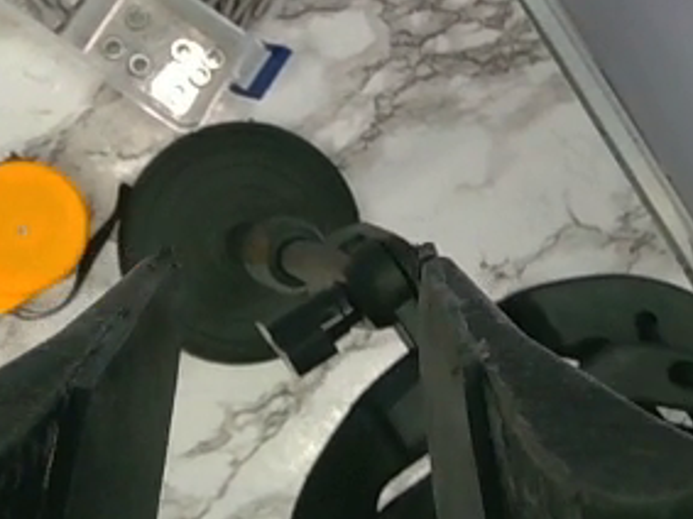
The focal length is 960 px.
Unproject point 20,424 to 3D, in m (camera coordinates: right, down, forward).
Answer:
(-0.028, 0.014, 0.085)

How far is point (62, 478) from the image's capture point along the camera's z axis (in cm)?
7.2

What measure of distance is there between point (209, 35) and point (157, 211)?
3.21 inches

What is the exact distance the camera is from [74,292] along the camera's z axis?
16.82 inches

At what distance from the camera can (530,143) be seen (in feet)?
1.56

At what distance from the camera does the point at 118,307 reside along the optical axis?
0.391ft

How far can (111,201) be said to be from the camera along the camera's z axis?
0.43m

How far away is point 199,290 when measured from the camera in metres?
0.13

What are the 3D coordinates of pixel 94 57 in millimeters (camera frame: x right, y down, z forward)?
(-113, -90, 420)

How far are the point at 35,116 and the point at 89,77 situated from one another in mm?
29

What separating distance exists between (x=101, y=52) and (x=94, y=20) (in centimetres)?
1.5

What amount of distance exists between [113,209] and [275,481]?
0.472 ft

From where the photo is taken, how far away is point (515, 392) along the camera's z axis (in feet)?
0.29

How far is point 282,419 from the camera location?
45.2cm

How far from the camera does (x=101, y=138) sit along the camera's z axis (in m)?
0.43

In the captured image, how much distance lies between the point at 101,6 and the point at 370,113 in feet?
0.44

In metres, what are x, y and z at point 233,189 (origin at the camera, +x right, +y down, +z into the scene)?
(-0.050, -0.032, 0.427)
